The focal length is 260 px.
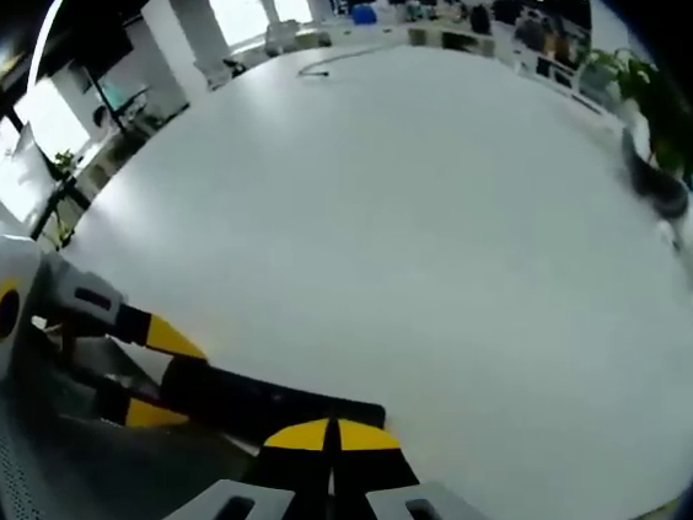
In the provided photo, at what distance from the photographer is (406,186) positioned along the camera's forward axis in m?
0.221

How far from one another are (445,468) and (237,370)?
0.463 ft

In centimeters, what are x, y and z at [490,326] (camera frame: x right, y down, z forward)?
(9.2, 3.9, 14.2)

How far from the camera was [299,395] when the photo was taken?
120mm

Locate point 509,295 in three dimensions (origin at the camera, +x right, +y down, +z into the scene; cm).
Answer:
(11.2, 2.0, 15.1)

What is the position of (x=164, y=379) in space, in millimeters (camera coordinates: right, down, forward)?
(-125, 78, 132)

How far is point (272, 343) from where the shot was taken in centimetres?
15.5

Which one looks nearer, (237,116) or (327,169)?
(327,169)

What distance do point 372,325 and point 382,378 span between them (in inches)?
1.30

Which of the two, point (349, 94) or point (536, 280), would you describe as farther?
point (349, 94)

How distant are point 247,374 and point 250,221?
13.6 cm

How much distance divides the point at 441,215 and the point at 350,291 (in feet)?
0.319

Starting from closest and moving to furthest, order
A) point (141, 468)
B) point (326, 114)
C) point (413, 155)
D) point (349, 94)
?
point (141, 468) → point (413, 155) → point (326, 114) → point (349, 94)

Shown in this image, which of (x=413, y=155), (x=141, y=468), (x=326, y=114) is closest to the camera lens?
(x=141, y=468)

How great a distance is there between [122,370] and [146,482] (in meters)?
0.101

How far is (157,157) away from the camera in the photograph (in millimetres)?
408

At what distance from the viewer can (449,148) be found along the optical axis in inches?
9.96

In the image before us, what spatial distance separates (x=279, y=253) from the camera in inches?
7.72

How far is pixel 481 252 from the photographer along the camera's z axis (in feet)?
0.569

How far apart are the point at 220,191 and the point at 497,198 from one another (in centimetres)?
28.4

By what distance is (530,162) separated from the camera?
0.232 metres

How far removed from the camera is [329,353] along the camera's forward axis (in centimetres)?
14.7

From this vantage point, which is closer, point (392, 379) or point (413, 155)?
point (392, 379)
